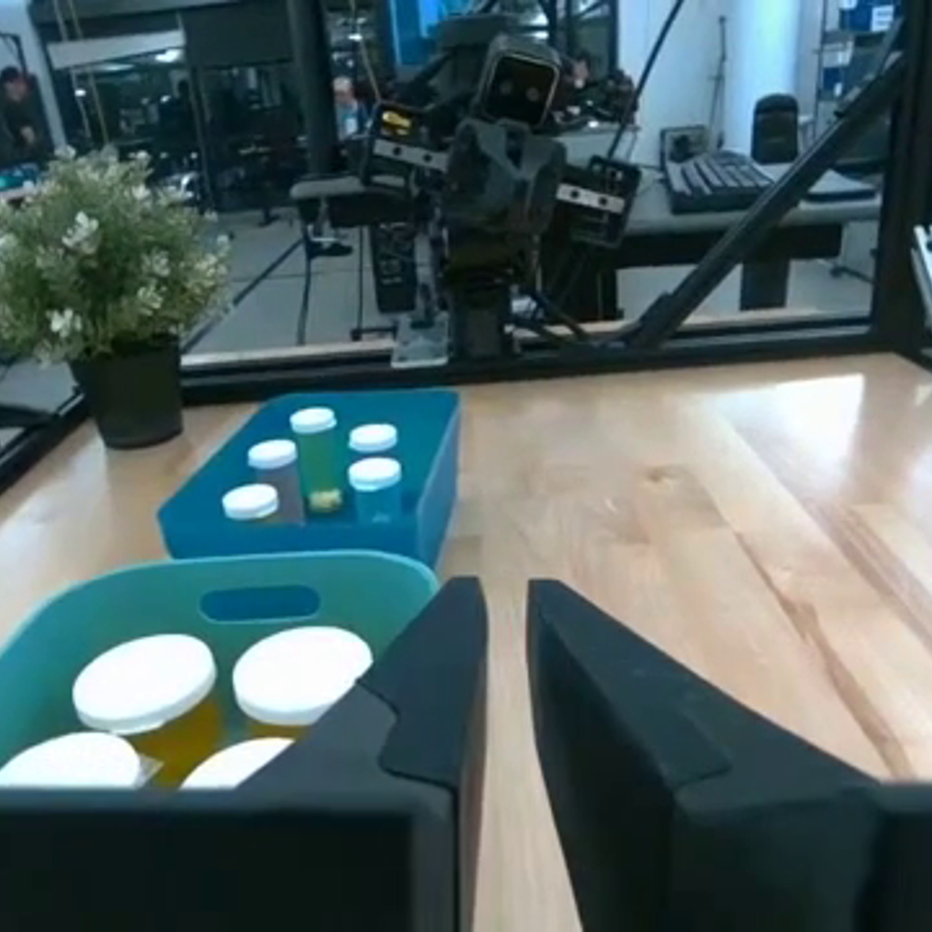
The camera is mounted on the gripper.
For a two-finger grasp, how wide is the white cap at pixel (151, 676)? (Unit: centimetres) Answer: Somewhere near 4.4 cm.
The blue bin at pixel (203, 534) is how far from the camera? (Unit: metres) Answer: Around 0.382 m.
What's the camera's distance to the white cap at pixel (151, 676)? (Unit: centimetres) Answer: The depth is 27.3 cm.
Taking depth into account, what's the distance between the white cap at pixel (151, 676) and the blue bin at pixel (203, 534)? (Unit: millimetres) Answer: Roughly 117 mm in a straight line.
